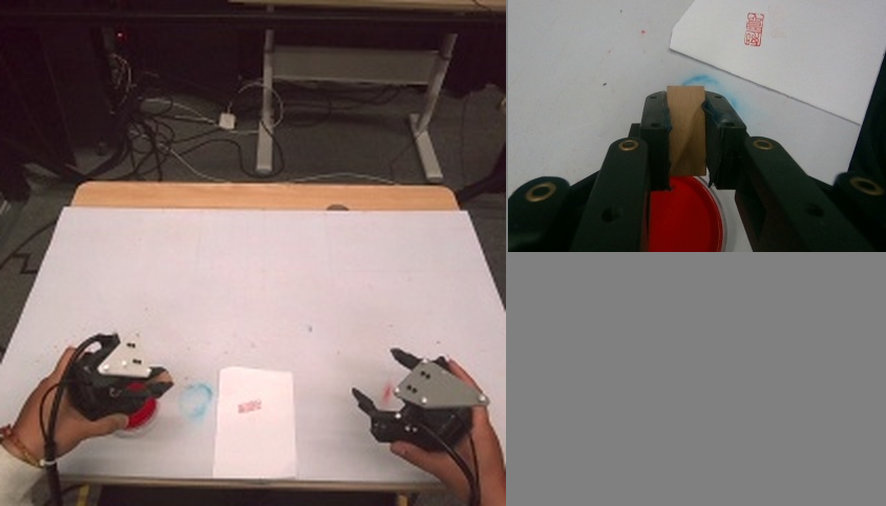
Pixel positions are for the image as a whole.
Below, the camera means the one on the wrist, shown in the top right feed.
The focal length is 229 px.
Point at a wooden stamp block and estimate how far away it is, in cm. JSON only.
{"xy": [688, 128], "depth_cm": 10.0}
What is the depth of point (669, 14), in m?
0.20
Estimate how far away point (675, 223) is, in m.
0.14
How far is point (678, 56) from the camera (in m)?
0.19
